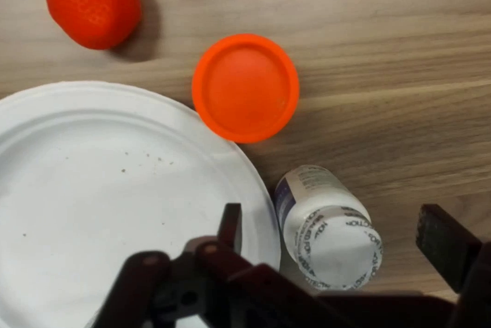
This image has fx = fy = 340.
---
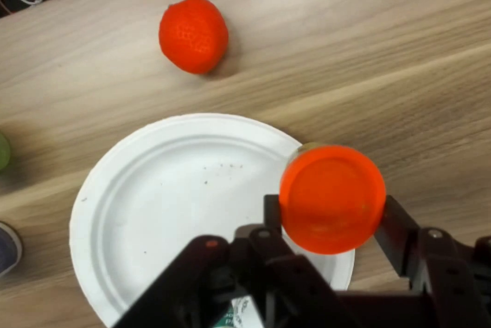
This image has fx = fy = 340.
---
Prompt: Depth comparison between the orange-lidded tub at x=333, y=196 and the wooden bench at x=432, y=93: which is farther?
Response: the wooden bench

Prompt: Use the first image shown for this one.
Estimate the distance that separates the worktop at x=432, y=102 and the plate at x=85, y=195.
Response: about 237 mm

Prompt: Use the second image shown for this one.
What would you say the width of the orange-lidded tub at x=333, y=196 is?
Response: about 49 mm

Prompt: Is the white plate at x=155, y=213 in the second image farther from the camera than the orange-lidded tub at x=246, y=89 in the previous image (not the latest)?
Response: yes

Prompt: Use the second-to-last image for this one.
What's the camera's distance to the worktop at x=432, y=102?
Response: about 226 mm

